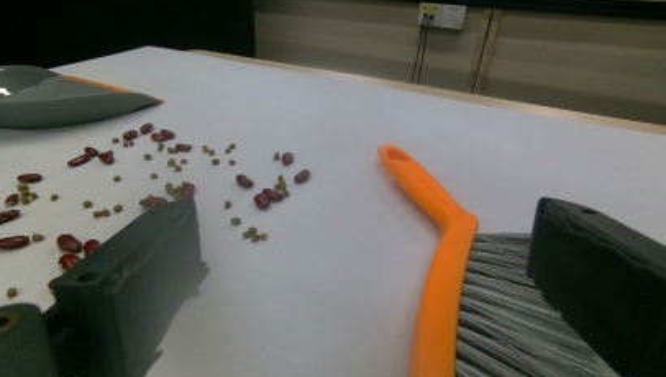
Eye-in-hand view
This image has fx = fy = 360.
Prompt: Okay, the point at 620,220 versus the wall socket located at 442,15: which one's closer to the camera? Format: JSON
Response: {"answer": "point at 620,220"}

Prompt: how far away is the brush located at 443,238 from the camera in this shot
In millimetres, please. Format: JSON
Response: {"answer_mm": 199}

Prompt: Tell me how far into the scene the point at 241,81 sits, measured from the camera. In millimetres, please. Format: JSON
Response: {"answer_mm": 467}

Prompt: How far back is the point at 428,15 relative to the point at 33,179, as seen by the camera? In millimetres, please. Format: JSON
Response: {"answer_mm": 1081}

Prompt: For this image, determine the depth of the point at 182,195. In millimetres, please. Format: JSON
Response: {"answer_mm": 243}

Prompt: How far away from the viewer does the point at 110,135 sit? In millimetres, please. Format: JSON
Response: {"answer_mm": 323}

